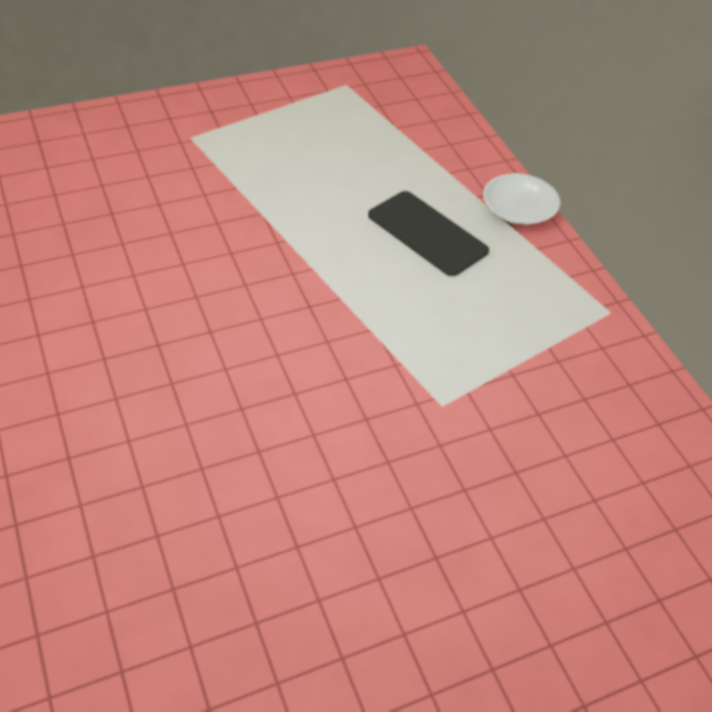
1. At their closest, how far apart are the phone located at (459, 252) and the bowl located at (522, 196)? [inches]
1.6
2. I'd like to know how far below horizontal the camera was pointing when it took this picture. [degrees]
49
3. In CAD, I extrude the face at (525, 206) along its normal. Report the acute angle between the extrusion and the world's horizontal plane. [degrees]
90
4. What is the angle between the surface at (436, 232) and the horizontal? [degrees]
0
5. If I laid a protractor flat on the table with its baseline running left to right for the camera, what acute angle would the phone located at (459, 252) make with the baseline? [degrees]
47
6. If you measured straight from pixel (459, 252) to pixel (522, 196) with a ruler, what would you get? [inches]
5.7
